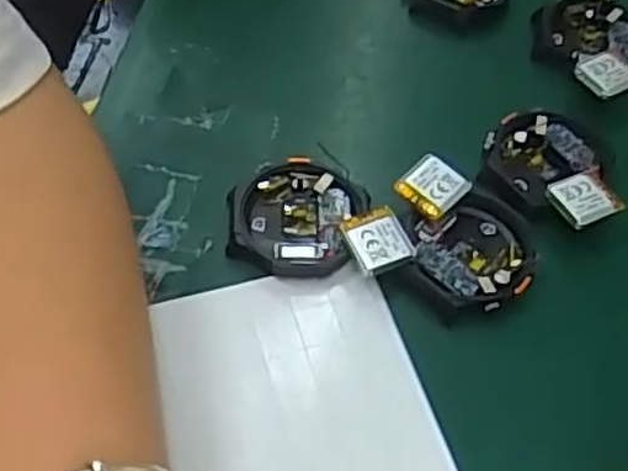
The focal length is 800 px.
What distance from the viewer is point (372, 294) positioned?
0.293m

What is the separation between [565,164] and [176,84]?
0.166 metres

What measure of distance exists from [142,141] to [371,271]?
11.0cm

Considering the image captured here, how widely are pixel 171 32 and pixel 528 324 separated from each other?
0.202 meters

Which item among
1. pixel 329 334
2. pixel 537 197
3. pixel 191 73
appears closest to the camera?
pixel 329 334

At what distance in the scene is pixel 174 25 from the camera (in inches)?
14.39

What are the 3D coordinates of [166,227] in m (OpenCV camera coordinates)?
(-0.055, -0.003, 0.302)

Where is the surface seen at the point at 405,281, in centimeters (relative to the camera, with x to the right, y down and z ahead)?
(3.3, 1.7, 29.2)

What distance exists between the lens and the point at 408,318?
0.294 m

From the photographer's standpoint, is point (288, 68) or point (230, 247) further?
point (288, 68)

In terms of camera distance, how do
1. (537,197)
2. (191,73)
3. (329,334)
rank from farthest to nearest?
(191,73), (537,197), (329,334)

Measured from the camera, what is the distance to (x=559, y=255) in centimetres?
30.7

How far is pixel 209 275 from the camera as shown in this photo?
0.293m

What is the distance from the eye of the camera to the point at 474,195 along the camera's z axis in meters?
0.309

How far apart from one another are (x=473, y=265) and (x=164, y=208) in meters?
0.119

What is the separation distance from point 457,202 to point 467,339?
2.05 inches

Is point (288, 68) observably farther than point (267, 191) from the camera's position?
Yes

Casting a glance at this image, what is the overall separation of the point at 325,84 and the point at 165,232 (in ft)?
0.328

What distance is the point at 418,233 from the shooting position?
0.989ft

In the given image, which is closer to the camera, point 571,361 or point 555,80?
point 571,361

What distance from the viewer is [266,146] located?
1.068 feet

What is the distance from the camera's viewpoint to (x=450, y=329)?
292 millimetres

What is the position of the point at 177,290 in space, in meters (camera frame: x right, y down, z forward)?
(-0.049, 0.020, 0.288)
